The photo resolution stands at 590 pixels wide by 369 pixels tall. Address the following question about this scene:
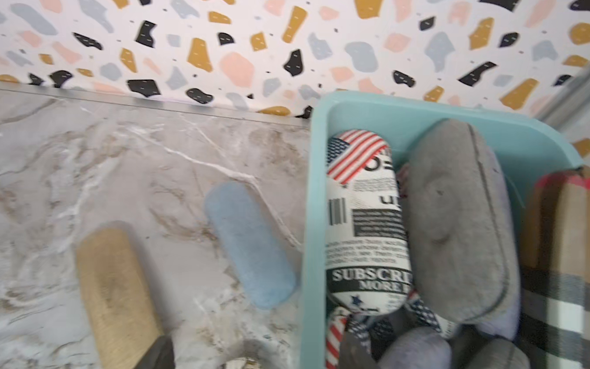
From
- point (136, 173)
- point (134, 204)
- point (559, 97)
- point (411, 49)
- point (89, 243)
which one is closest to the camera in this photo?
point (89, 243)

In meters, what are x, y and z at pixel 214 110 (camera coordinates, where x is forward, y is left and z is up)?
(0.502, 0.143, 0.121)

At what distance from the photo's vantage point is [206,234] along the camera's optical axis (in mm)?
370

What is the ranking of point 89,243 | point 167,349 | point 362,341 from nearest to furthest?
point 167,349 < point 362,341 < point 89,243

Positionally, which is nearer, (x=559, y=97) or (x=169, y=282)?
(x=169, y=282)

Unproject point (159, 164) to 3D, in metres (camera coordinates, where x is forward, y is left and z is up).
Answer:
(0.414, 0.203, 0.028)

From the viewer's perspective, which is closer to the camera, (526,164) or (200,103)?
(526,164)

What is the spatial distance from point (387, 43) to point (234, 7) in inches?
8.68

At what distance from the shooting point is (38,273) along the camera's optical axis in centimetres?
30.6

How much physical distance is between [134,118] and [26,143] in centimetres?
15.9

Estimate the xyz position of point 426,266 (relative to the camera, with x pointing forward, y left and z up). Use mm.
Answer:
(225, -91, -54)

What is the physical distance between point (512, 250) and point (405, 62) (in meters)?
0.33

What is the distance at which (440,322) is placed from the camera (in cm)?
23.6

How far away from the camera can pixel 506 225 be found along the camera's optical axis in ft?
0.71

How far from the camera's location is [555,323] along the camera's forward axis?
21.5 centimetres

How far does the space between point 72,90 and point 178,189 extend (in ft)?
0.99

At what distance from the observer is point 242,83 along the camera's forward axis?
48.9 centimetres

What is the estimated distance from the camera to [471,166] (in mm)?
239

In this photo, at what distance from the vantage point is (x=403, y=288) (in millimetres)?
202

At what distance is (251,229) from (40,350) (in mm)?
247

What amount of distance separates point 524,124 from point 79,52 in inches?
23.48

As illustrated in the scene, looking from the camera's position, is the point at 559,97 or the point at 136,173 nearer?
the point at 136,173

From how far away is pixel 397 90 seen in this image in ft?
1.64
